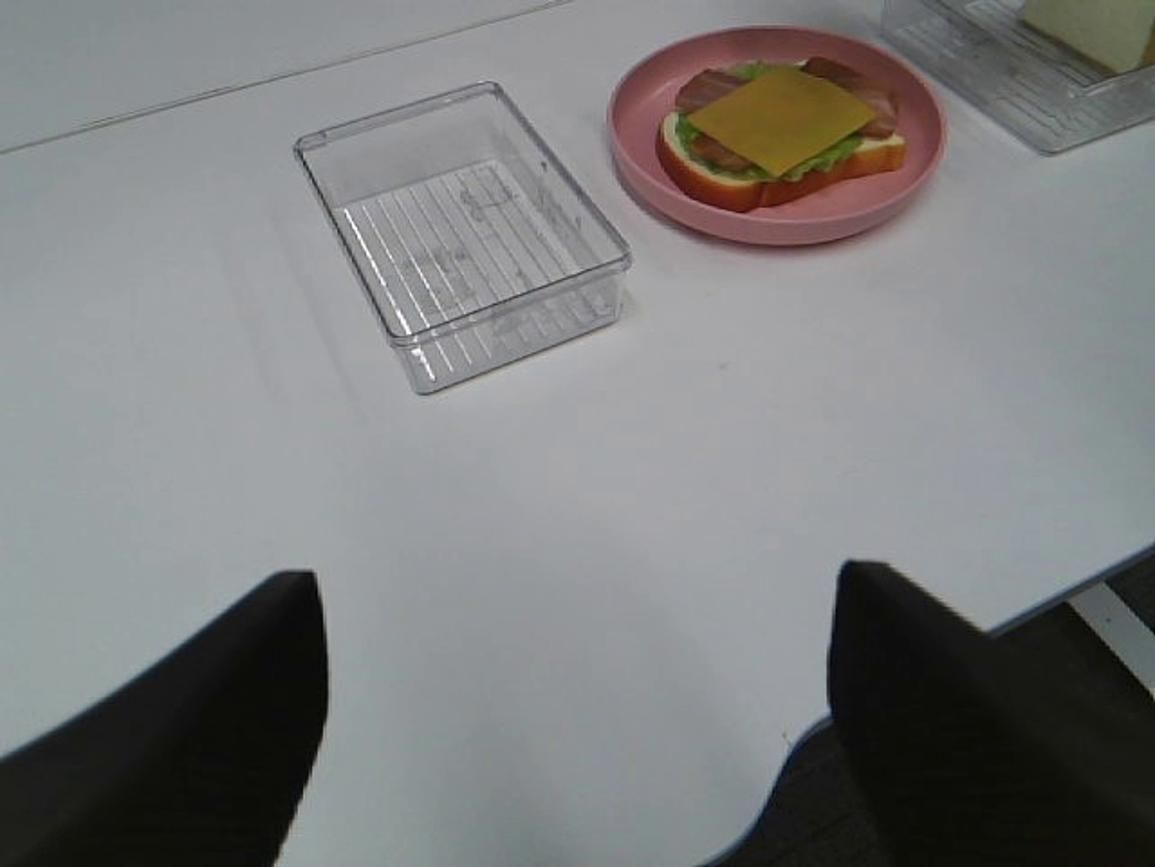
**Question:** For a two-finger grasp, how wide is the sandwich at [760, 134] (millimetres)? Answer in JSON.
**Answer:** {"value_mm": 155}

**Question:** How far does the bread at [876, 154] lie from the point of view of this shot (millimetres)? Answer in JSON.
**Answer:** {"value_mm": 551}

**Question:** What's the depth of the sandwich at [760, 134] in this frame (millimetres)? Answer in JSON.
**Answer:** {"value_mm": 547}

